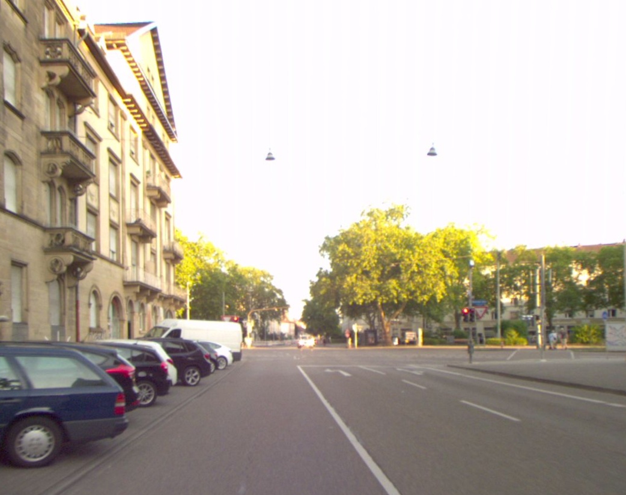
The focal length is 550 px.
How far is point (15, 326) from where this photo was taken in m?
17.7

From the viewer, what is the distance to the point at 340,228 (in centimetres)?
8013

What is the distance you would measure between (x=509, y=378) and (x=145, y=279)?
21.3 meters

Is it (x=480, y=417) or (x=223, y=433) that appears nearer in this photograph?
(x=223, y=433)

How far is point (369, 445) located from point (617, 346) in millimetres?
39635

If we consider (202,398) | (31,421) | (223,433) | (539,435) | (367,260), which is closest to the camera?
(31,421)

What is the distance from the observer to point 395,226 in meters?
77.8

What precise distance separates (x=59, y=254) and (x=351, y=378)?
39.6 ft

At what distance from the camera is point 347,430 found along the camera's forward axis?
9074mm

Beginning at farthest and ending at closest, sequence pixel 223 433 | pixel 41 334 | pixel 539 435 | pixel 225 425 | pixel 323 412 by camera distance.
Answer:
pixel 41 334
pixel 323 412
pixel 225 425
pixel 223 433
pixel 539 435

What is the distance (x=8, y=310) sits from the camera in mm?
17387

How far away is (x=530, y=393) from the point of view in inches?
587

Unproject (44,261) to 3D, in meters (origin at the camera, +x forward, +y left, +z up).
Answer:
(20.35, 10.32, -0.55)

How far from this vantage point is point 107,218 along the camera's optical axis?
28.7 m

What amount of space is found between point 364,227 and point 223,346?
54.2 meters

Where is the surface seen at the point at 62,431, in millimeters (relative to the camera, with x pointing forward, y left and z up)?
(6005, 2988, -2149)

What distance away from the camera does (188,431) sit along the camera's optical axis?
30.9 feet

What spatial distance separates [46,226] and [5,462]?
55.4 ft

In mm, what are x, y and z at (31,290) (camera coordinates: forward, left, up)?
(19124, 10242, -1527)

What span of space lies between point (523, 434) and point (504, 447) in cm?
115

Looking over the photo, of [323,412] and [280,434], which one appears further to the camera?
[323,412]

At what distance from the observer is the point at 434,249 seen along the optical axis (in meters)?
71.4

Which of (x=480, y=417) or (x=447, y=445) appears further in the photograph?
(x=480, y=417)
